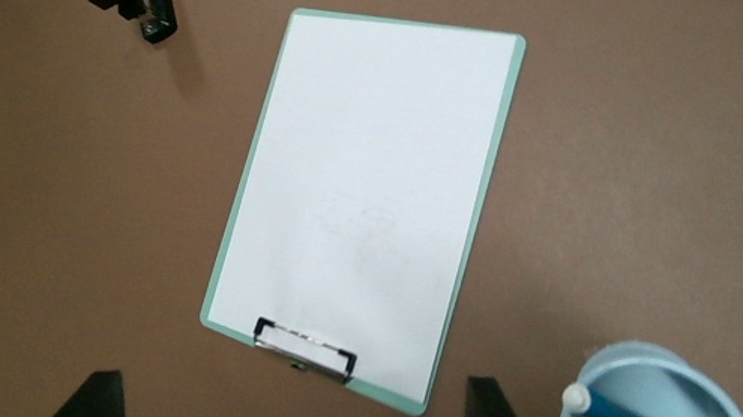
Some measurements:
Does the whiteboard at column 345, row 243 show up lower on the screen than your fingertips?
no
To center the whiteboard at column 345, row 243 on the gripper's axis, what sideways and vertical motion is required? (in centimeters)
right 2.0, down 3.3
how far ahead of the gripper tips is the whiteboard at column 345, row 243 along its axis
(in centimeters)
32.3
